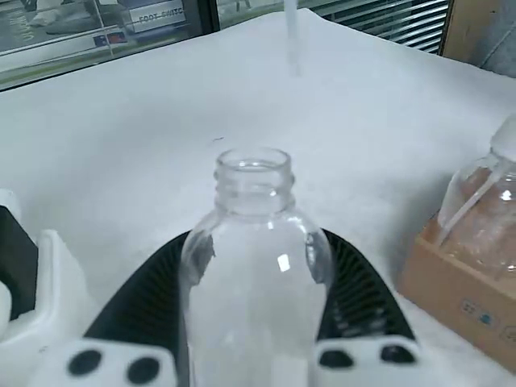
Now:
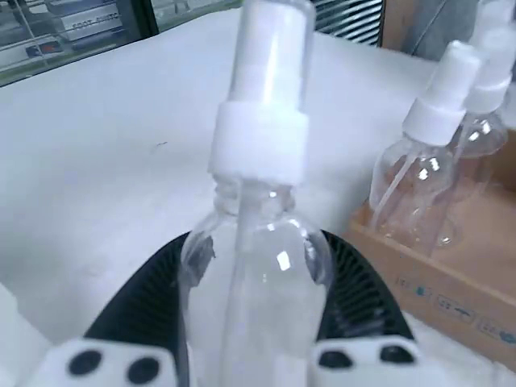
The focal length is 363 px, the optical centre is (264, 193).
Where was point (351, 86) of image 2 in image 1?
[414, 95]
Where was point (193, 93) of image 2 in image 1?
[250, 92]
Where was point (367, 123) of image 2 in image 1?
[430, 135]
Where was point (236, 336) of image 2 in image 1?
moved
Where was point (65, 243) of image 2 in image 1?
[124, 228]
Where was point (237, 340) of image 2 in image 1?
moved
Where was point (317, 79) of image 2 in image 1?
[377, 85]
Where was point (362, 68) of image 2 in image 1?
[426, 77]
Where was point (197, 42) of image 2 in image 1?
[256, 41]
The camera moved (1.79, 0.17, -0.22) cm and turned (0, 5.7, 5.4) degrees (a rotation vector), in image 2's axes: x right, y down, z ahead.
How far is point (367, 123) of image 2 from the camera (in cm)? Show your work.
In image 1: (430, 135)
Lens distortion: small
Without the rotation = (430, 135) rotated by (0, -5.7, -5.4) degrees = (382, 124)
Shift in x = 382 - 367 = 15 px
Pixels from centre = 382 - 264 = 118 px
Depth = (focal length · move right - pixels from centre · move ahead) / shift = (363 · 1.79 - 118 · (-0.22)) / 15 = (649.77 - (-25.96)) / 15 = 675.73 / 15 = 45.0 cm
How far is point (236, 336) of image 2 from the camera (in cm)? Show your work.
In image 1: it moved, so can't triangulate
Depth ≈ 10.4 cm
